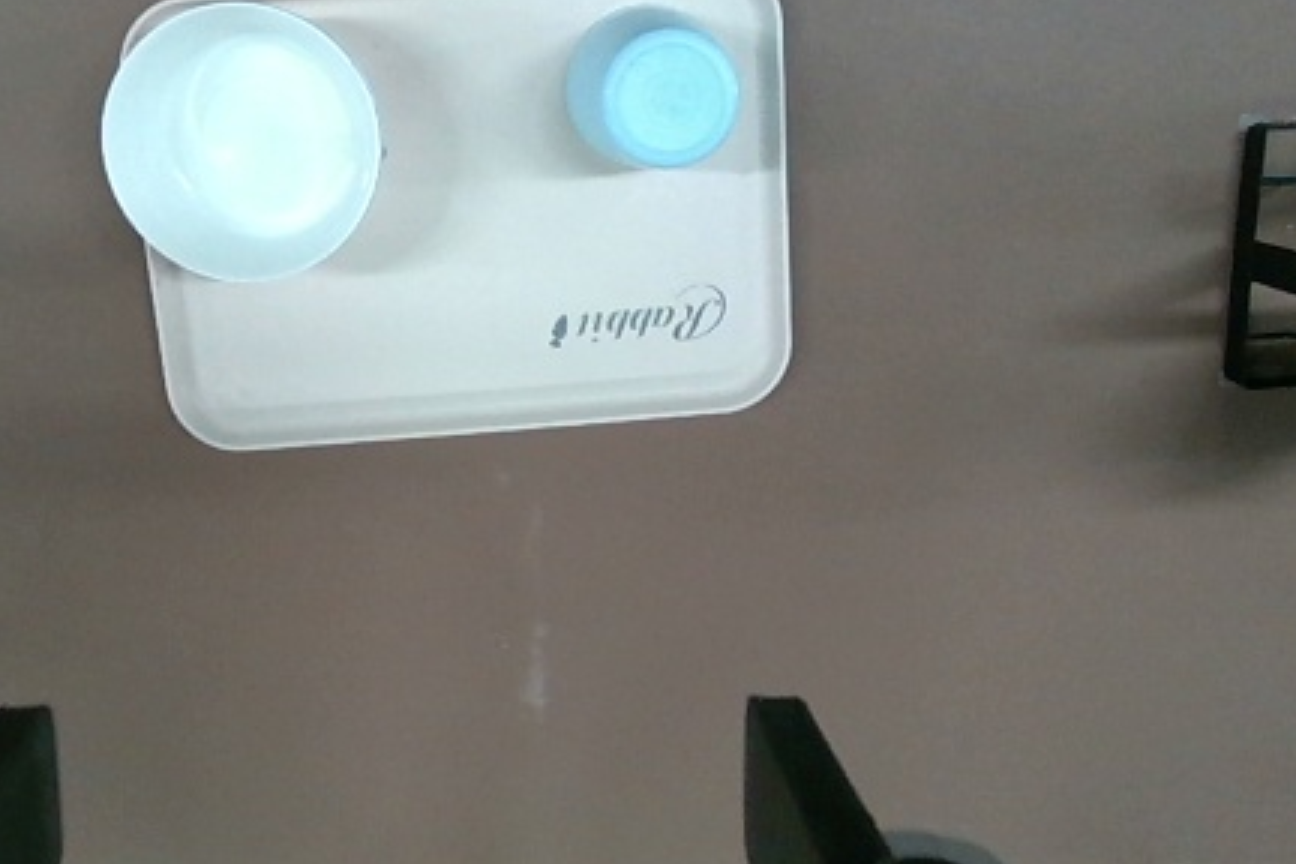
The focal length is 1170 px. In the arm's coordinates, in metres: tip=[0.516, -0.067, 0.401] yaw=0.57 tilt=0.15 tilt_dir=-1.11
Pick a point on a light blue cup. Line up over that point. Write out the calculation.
Light blue cup: at (646, 82)
Spot straight below the gripper: (471, 215)
Offset right in the image ≈ 0.071 m
Offset up in the image ≈ 0.068 m
Image right, in the arm's axes = (cos(yaw), sin(yaw)) = (cos(0.57), sin(0.57)) = (0.842, 0.540)
Image up, in the arm's axes = (-sin(yaw), cos(yaw)) = (-0.540, 0.842)
Move = offset right * image right + offset up * image up = 0.071 * (0.842, 0.540) + 0.068 * (-0.540, 0.842) = (0.023, 0.096) m
Goal = tip + move = (0.516, -0.067) + (0.023, 0.096) = (0.539, 0.029) m
Distance to move = sqrt(0.023^2 + 0.096^2) = 0.099 m
Lined up before the move (within 0.02 m)? 0.099 >= 0.02, so no
